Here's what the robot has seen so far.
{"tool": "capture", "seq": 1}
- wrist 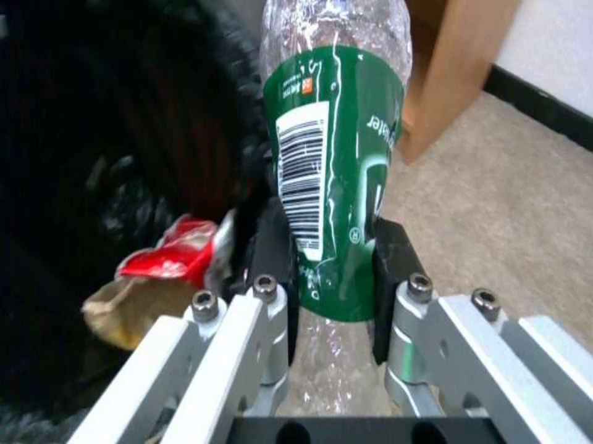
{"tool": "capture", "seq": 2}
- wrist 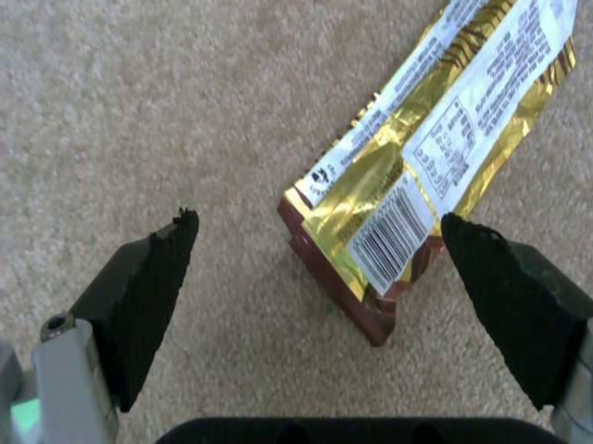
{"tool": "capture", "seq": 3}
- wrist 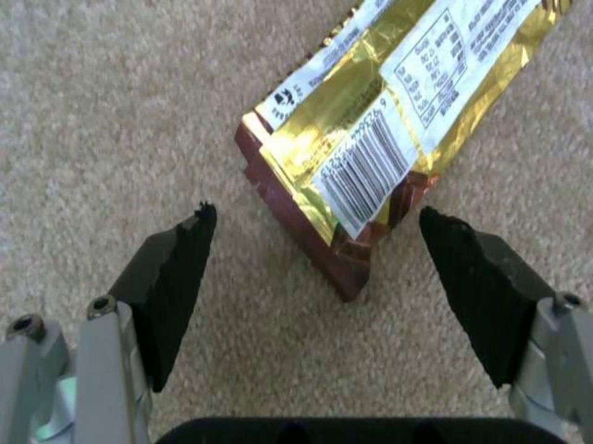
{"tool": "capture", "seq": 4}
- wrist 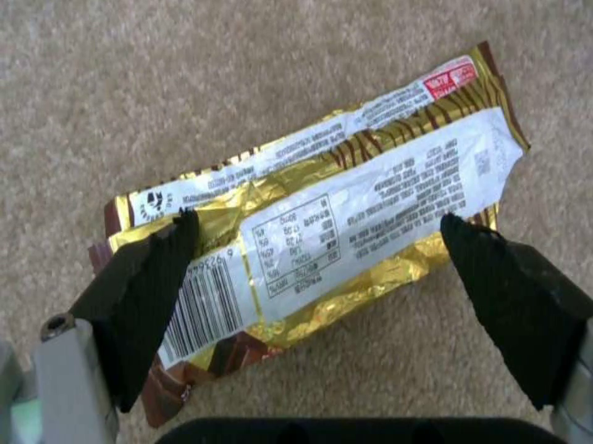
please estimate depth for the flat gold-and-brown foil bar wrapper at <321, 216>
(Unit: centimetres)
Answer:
Around 12.3 centimetres
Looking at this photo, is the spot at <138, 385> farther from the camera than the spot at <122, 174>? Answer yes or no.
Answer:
No
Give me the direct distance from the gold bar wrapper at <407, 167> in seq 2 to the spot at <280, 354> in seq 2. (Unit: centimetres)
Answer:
Around 9.1 centimetres
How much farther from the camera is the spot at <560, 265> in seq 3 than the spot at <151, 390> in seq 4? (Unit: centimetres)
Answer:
2.5 centimetres
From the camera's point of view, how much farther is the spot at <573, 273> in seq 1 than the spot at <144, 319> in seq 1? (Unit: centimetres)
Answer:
Around 23.0 centimetres
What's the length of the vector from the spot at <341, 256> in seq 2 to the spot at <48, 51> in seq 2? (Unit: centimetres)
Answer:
Around 16.9 centimetres
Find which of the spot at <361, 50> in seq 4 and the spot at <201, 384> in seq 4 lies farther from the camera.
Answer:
The spot at <361, 50> in seq 4
